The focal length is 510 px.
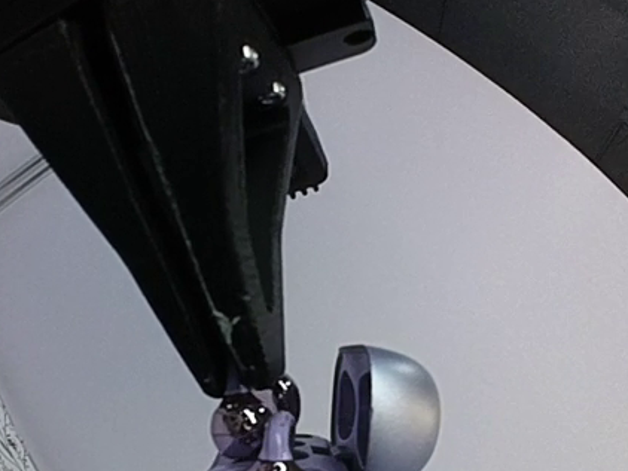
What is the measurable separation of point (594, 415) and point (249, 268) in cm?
66.9

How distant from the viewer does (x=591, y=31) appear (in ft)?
8.074

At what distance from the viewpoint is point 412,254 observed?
0.698 meters

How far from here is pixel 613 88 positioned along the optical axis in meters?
2.559

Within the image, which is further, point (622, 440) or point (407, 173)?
point (407, 173)

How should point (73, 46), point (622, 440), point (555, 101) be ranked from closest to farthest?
point (73, 46)
point (622, 440)
point (555, 101)

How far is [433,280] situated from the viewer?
2.229 feet

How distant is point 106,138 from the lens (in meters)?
0.079

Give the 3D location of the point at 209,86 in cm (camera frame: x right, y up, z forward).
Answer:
(-1.6, 2.3, 7.6)

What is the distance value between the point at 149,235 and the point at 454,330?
0.613m

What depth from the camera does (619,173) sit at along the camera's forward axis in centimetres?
291.1

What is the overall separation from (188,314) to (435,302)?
609 millimetres

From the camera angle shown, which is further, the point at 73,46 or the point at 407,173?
the point at 407,173

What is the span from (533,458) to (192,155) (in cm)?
64.0

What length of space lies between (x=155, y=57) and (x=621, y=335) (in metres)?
0.745

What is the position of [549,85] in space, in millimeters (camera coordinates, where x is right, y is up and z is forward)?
(1548, 989, 2995)

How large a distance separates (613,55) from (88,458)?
3.032 meters

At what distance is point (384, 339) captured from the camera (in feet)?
2.109

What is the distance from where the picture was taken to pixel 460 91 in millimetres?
840

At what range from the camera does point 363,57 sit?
883 mm

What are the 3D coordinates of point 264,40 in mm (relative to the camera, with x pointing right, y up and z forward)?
(-10, 41, 101)

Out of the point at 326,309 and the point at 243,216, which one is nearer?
the point at 243,216

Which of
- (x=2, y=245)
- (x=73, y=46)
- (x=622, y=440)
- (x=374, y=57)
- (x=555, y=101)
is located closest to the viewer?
(x=73, y=46)
